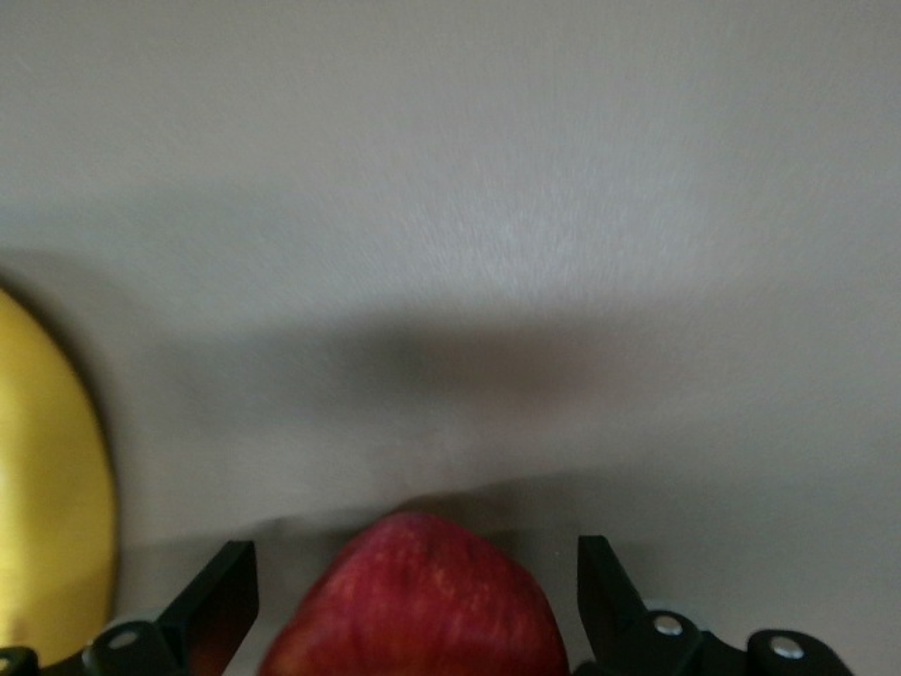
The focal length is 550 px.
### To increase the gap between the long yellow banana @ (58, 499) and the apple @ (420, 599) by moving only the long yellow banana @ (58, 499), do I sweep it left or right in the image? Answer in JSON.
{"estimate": "left"}

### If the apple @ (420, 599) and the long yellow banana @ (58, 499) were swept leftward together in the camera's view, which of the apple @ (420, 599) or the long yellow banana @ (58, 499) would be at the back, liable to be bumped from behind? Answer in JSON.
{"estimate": "the apple"}

